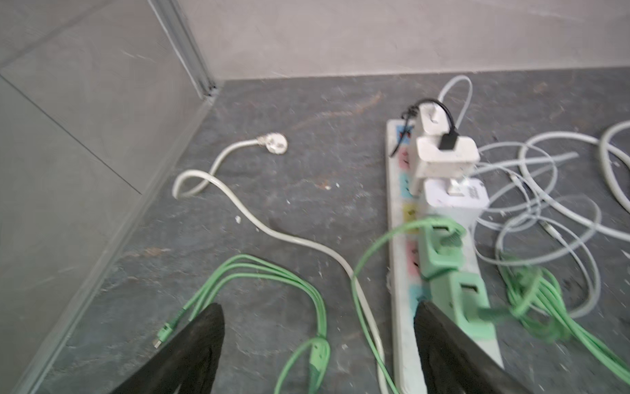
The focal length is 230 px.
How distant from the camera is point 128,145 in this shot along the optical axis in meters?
0.400

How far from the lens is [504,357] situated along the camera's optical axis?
0.665 feet

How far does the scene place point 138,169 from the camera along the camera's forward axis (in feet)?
1.375

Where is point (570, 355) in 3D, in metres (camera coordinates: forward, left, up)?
(0.198, -0.220, -0.128)

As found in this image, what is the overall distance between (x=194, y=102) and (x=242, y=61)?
0.149 m

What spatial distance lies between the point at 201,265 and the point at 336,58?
43.8 cm

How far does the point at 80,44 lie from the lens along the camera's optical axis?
0.322m

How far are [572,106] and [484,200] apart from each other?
0.329 m

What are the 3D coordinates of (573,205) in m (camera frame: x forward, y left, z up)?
(0.264, -0.305, -0.009)

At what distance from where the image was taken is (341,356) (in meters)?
0.220

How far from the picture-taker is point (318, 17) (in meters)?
0.421

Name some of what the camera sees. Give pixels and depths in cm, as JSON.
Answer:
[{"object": "white strip", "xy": [405, 341], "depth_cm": 19.2}]

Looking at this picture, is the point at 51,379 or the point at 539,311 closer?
the point at 539,311

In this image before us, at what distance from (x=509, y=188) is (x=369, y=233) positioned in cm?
18.9

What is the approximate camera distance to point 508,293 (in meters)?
0.227

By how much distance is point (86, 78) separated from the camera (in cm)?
33.2

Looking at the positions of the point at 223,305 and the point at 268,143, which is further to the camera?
the point at 268,143

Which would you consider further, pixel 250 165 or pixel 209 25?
pixel 209 25
